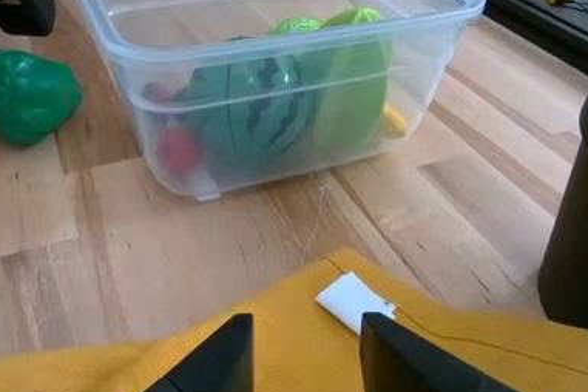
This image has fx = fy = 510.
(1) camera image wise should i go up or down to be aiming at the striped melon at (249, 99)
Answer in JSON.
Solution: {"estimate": "up"}
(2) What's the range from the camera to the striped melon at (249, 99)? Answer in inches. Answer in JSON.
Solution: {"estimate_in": 8.4}
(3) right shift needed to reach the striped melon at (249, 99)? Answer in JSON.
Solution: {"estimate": false}
